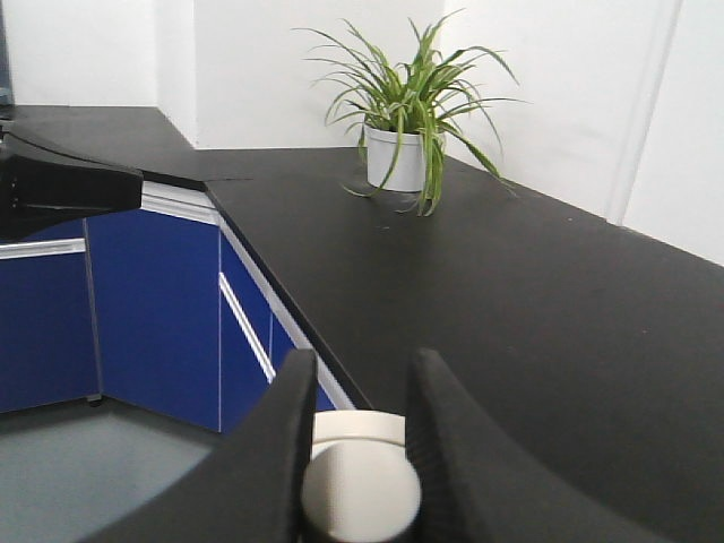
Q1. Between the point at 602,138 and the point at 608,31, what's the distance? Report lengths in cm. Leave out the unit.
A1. 21.1

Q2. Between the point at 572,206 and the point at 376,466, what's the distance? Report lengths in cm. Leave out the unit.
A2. 123.9

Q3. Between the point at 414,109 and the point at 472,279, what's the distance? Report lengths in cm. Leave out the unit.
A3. 47.5

